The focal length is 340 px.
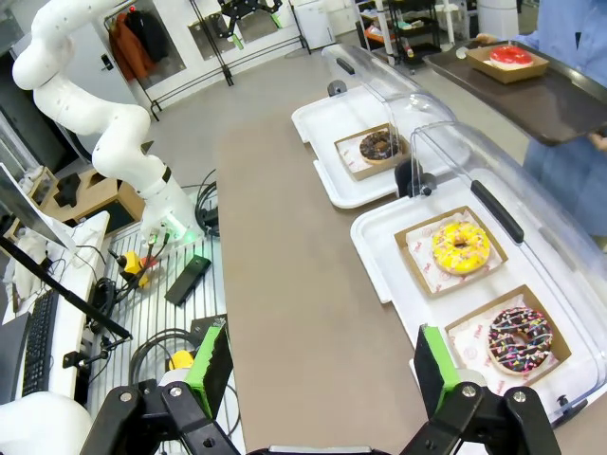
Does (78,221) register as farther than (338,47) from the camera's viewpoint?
Yes

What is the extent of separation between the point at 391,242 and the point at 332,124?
0.42 metres

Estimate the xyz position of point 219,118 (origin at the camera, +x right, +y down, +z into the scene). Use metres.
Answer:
(-0.844, -1.098, 3.065)

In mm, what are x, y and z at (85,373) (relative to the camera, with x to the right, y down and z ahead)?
(-617, 385, 760)

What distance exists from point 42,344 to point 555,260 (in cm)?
126.7

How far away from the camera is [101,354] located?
0.75 meters

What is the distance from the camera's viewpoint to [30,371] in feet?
2.33

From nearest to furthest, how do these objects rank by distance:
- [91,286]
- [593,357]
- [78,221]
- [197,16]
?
1. [593,357]
2. [91,286]
3. [78,221]
4. [197,16]

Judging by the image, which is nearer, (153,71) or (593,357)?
(593,357)

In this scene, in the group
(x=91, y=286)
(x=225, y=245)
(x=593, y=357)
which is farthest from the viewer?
(x=91, y=286)

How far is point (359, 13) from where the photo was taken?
2917 millimetres

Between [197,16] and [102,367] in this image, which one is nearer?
[102,367]

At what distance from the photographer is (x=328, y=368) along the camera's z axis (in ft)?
1.57

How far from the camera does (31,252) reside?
1.01 meters

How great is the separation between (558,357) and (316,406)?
1.125 feet

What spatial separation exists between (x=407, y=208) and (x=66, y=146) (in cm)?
570.6

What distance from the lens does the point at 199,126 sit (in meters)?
3.11

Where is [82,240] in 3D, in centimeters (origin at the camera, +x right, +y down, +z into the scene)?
(-83.1, 2.0, 108.2)

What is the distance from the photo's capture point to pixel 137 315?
34.09 inches

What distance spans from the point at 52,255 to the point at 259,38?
3516 mm

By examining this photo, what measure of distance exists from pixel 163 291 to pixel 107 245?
421mm

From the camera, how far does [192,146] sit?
287.1cm

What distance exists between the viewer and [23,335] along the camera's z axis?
0.81 metres
